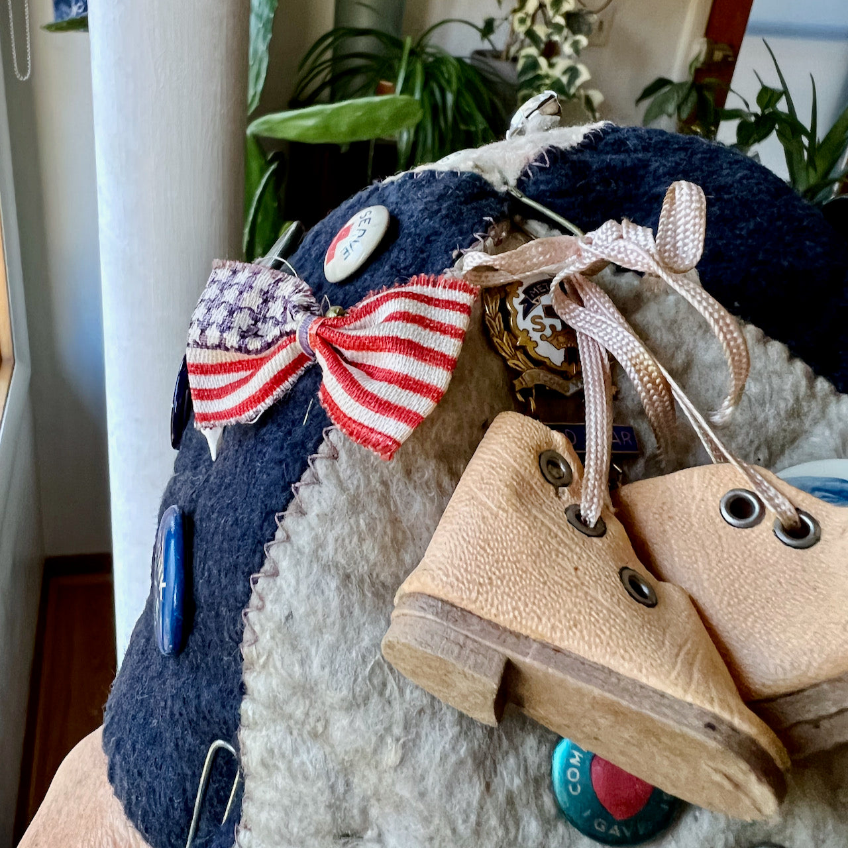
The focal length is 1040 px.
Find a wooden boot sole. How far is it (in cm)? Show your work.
Pixel: (583, 705)
Edge pixels: (393, 624), (783, 794)
Span in pixels = sqrt((783 - 393)**2 + (794 - 624)**2) = 425 px
True span ~ 6.3 cm
Depth = focal length * true span / span in pixels = 1040 * 6.3 / 425 = 15.4 cm
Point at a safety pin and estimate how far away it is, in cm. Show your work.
Pixel: (541, 208)
Edge pixels: (500, 177), (583, 235)
Span in pixels = sqrt((583 - 500)**2 + (235 - 177)**2) = 101 px
True span ~ 1.9 cm
Depth = focal length * true span / span in pixels = 1040 * 1.9 / 101 = 19.6 cm
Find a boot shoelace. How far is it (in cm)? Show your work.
Pixel: (623, 339)
Edge pixels: (585, 235), (791, 532)
Span in pixels = sqrt((791 - 585)**2 + (532 - 235)**2) = 361 px
True span ~ 6.3 cm
Depth = focal length * true span / span in pixels = 1040 * 6.3 / 361 = 18.1 cm
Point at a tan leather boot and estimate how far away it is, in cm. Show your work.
Pixel: (576, 633)
Edge pixels: (447, 511), (769, 812)
Span in pixels = sqrt((769 - 447)**2 + (812 - 511)**2) = 441 px
True span ~ 6.6 cm
Depth = focal length * true span / span in pixels = 1040 * 6.6 / 441 = 15.6 cm
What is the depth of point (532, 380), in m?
0.200
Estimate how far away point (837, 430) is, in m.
0.202
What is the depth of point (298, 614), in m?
0.181
